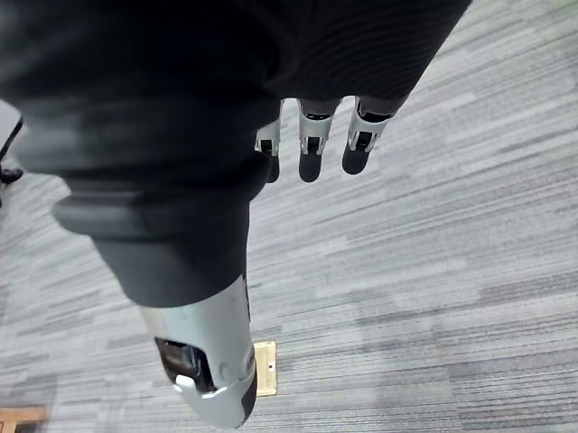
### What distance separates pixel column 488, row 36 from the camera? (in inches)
30.8 in.

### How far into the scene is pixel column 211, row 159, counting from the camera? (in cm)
4.6 cm.

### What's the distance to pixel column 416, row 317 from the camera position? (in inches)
21.8 in.

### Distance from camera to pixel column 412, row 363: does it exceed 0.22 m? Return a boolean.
True

